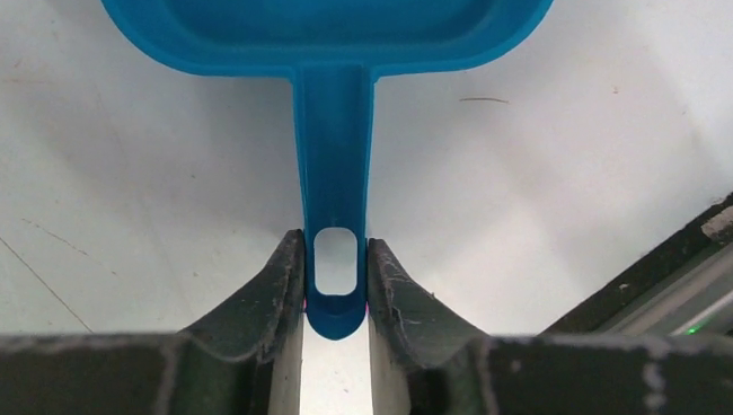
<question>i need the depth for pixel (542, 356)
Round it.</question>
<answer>Approximately 3 centimeters.</answer>
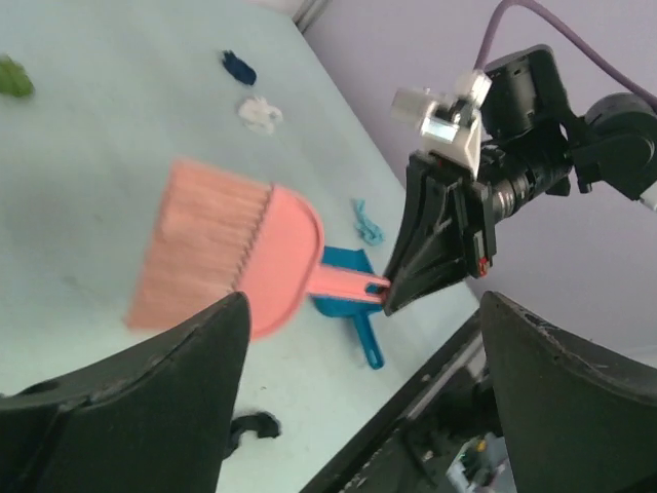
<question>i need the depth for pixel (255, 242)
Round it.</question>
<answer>Approximately 28 centimeters.</answer>
